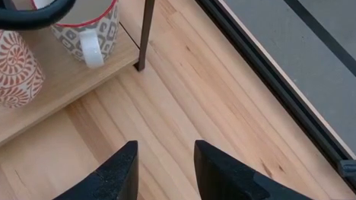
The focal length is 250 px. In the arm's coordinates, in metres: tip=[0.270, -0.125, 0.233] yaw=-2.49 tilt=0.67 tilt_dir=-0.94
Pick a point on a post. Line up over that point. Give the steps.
Post: at (148, 14)
Going straight down, the gripper lands at: (150, 175)
Error right in the picture ≈ -0.008 m
Error up in the picture ≈ 0.149 m
Picture right, in the arm's axes = (cos(yaw), sin(yaw)) = (cos(-2.49), sin(-2.49)) = (-0.795, -0.606)
Picture up, in the arm's axes = (-sin(yaw), cos(yaw)) = (0.606, -0.795)
Move = error right · picture right + error up · picture up = -0.008 · (-0.795, -0.606) + 0.149 · (0.606, -0.795) = (0.097, -0.114) m
Goal = tip + move = (0.270, -0.125) + (0.097, -0.114) = (0.367, -0.239) m
Length of the move = √(0.097² + (-0.114)²) = 0.150 m
Already lined up (within 0.02 m)? 0.150 ≥ 0.02, so no
